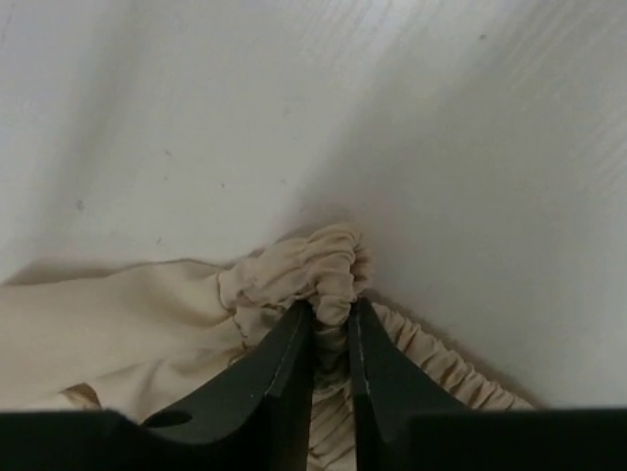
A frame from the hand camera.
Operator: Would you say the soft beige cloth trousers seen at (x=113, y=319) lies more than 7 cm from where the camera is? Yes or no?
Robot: Yes
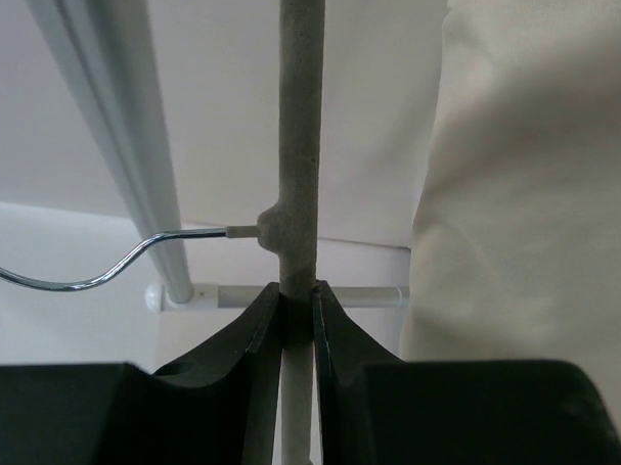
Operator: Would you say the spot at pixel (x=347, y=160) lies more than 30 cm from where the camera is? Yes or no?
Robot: Yes
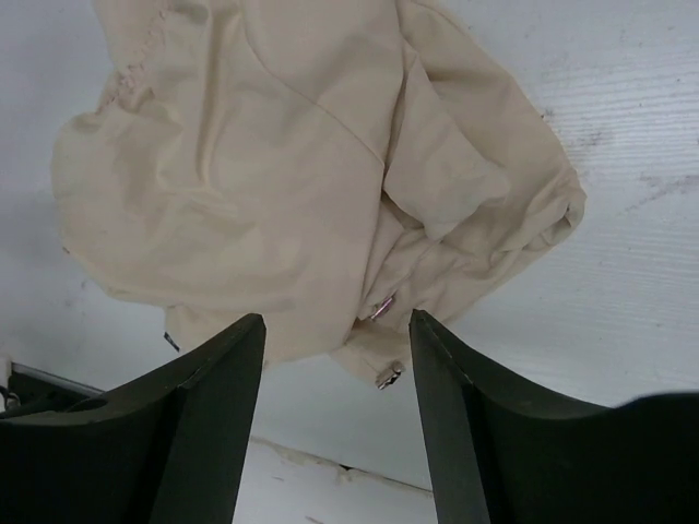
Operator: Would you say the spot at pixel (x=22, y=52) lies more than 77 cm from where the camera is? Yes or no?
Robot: No
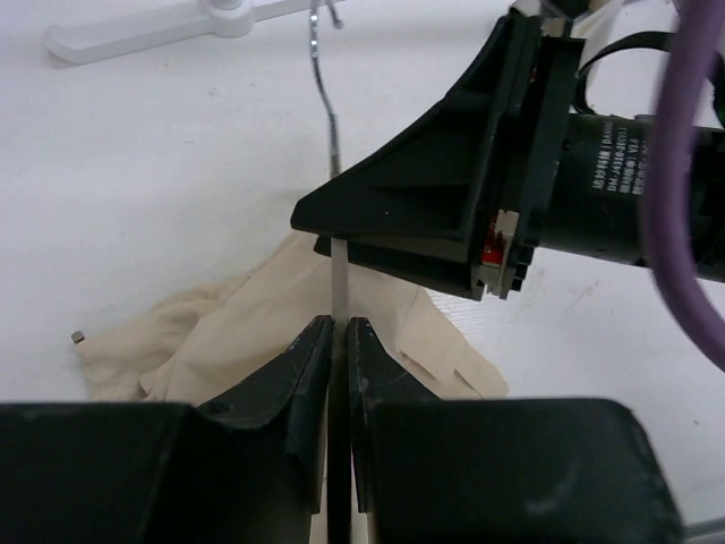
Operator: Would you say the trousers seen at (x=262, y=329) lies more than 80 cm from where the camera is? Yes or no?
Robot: No
